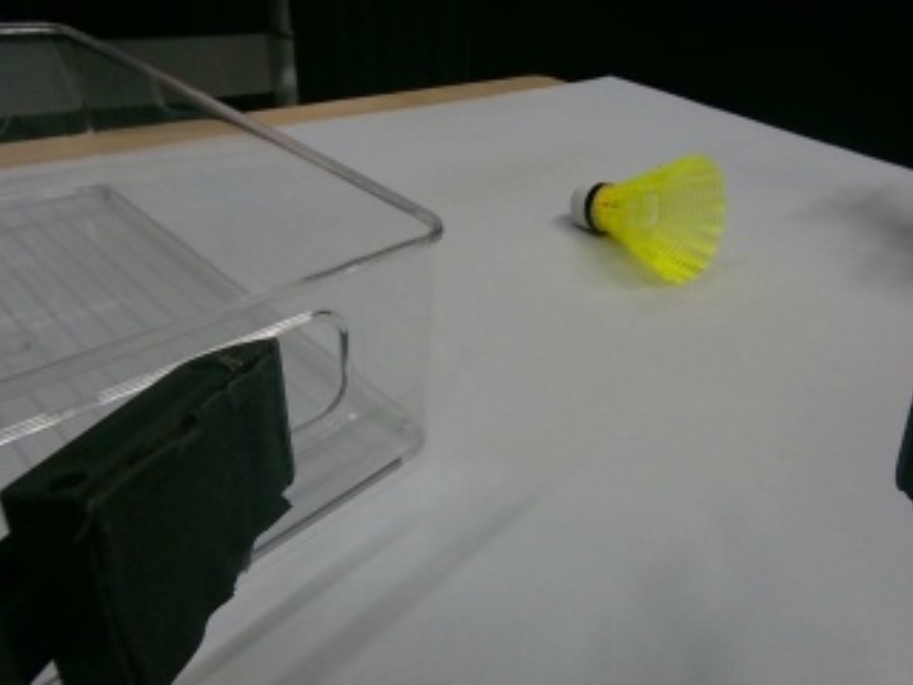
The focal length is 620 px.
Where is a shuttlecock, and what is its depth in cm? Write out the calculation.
Location: (660, 209)
Edge pixels: (641, 175), (670, 279)
Size in the image = sqrt((670 - 641)^2 + (279 - 175)^2) = 108 px
Real size: about 5.7 cm
Distance = focal length * real size / size in the image = 620 * 5.7 / 108 = 32.7 cm
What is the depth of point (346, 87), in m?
2.370
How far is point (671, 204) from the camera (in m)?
0.326
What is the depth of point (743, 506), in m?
0.204
